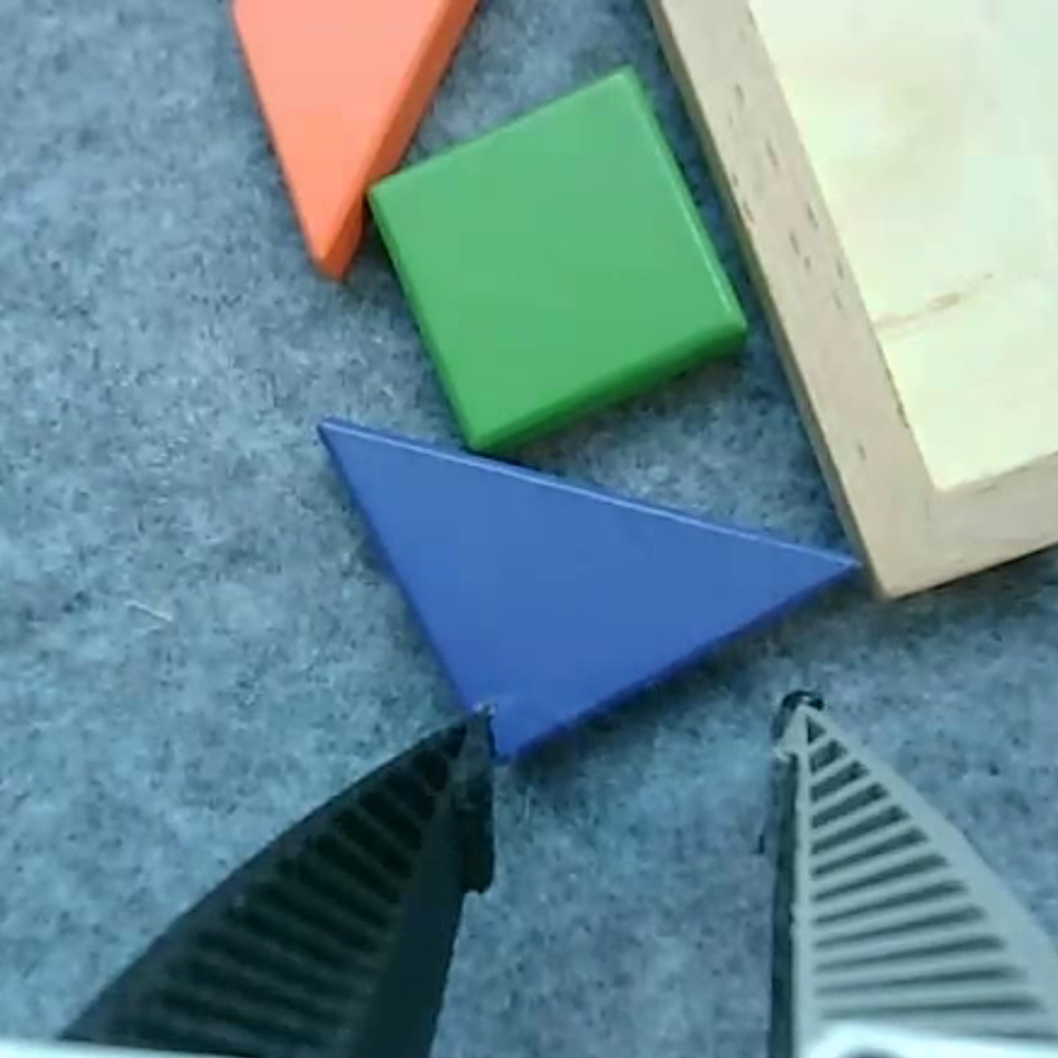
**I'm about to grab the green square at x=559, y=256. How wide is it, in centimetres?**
around 3.5 centimetres

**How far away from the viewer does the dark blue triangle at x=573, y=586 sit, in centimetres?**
around 12.3 centimetres

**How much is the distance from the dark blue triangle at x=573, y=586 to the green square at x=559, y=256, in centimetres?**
around 3.8 centimetres

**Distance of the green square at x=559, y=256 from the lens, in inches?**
around 5.0 inches

